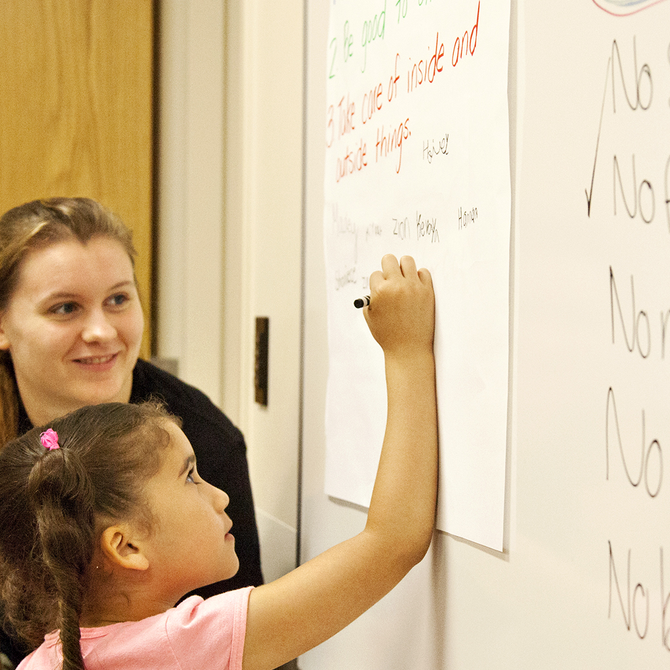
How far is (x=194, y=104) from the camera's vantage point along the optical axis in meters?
1.87

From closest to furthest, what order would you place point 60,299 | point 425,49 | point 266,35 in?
1. point 425,49
2. point 60,299
3. point 266,35

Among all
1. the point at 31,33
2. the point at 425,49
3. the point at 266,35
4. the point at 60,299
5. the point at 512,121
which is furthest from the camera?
the point at 31,33

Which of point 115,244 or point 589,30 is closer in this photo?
point 589,30

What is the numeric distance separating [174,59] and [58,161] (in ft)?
1.01

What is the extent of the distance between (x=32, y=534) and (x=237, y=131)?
1146 millimetres

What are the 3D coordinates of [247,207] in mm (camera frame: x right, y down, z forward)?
(-135, -197, 1471)

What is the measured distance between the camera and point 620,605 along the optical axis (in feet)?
1.88

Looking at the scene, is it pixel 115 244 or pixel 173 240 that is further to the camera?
pixel 173 240

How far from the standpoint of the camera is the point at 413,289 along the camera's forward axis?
2.73ft

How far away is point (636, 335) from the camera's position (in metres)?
0.56

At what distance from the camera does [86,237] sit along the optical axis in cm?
116

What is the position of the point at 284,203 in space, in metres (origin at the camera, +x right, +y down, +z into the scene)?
(-0.07, -0.18, 1.29)

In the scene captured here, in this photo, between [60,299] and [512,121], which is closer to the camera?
[512,121]

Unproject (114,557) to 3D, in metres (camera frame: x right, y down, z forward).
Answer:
(-0.18, 0.18, 0.79)

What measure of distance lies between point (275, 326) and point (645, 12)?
2.79 feet

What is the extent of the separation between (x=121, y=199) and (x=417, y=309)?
3.64 feet

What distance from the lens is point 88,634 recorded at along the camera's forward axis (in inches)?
31.5

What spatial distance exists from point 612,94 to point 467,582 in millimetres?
397

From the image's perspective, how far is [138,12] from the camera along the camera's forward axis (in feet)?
5.90

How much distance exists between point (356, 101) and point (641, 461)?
1.87 ft

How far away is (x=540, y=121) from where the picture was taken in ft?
2.17

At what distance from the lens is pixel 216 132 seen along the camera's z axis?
1880mm
